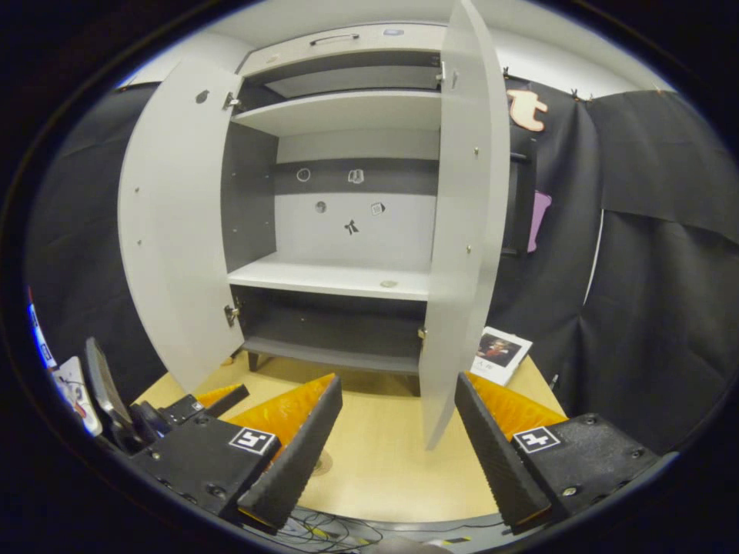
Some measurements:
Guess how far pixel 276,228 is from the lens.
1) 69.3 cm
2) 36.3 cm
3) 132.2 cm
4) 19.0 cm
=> 1)
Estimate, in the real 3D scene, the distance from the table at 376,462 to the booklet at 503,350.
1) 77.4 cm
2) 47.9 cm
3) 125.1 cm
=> 2)
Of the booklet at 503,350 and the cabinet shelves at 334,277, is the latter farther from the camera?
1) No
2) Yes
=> 1)
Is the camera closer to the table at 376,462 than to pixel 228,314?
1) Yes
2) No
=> 1)
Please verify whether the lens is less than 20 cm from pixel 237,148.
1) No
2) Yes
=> 1)
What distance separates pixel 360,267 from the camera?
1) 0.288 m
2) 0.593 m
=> 2)
